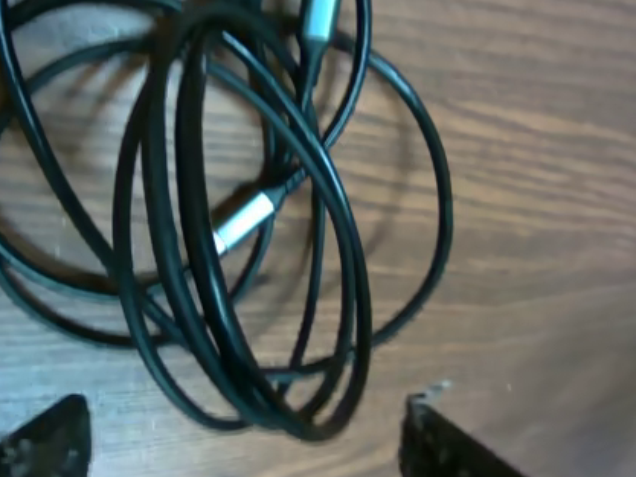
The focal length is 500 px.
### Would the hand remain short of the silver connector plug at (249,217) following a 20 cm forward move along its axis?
No

